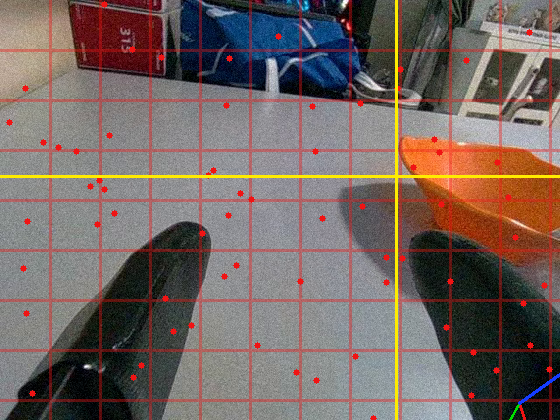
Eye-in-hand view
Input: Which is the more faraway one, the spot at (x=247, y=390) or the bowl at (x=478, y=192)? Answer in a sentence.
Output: The bowl at (x=478, y=192) sits farther back.
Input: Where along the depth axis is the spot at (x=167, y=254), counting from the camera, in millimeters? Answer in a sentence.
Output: I'd say 76 mm.
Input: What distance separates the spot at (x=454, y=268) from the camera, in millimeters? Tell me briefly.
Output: 81 mm or so.
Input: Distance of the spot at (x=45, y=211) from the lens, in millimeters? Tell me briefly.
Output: 246 mm, roughly.
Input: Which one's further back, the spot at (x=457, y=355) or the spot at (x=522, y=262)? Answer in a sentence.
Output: That's the spot at (x=522, y=262).
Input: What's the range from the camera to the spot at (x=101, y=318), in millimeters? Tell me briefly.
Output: Depth: 60 mm.
